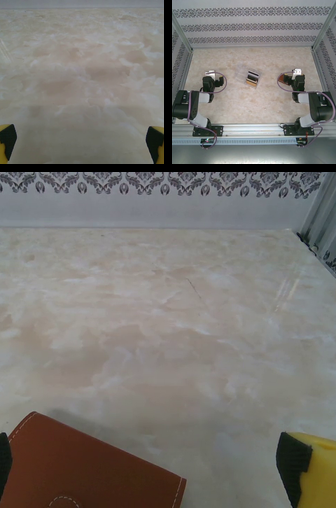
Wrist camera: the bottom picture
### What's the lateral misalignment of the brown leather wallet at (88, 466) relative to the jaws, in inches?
Left by 1.3 inches

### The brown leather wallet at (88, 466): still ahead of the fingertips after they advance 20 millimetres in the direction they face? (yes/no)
Yes

